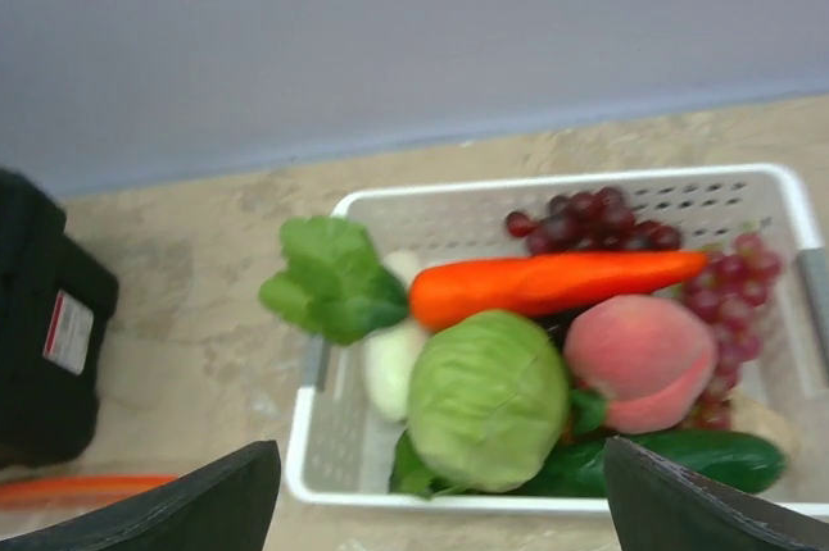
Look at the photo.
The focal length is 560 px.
- In 3D, how far are the fingertips from the white basket at x=436, y=221? Tell me briefly.
- 0.271 metres from the fingertips.
